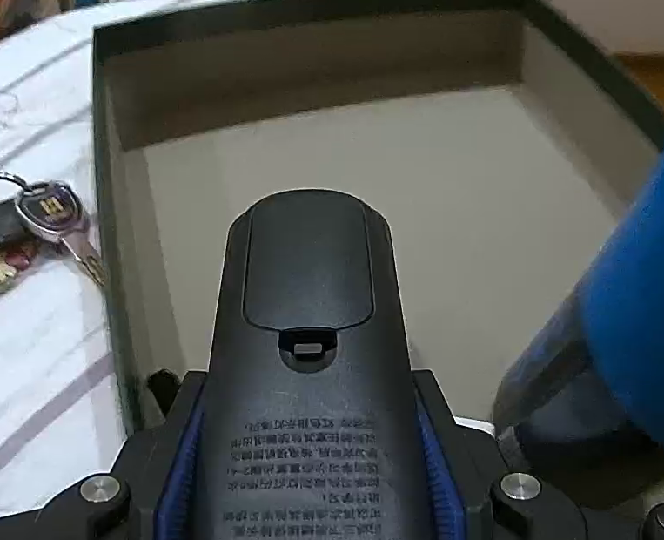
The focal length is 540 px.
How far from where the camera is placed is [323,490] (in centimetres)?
8.1

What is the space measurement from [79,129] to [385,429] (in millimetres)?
234

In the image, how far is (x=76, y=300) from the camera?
193 millimetres

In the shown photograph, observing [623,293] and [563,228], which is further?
[563,228]

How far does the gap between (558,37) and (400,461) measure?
252 mm

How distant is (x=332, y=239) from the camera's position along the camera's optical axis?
12.0cm

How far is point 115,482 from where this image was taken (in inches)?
3.00

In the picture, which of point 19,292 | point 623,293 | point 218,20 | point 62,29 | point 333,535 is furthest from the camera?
point 62,29

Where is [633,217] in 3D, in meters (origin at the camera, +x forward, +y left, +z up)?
(0.103, -0.065, 0.011)

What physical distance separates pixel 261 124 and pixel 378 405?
191 millimetres

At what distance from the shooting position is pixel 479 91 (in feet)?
0.941

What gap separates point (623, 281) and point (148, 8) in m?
0.349

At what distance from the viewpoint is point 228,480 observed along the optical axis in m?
0.083

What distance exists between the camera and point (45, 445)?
0.157m

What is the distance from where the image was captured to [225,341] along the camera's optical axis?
107mm

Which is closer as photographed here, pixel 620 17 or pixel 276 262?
pixel 276 262

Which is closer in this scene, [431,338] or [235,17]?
[431,338]

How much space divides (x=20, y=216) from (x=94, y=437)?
10.1 cm

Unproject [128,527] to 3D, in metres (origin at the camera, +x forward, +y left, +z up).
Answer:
(0.071, 0.030, -0.039)

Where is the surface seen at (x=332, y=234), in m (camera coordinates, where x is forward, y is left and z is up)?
(0.121, 0.000, 0.008)

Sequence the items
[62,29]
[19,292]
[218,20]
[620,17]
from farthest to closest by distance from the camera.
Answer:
[620,17], [62,29], [218,20], [19,292]

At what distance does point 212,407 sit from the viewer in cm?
9.7

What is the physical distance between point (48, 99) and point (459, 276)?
23.8cm
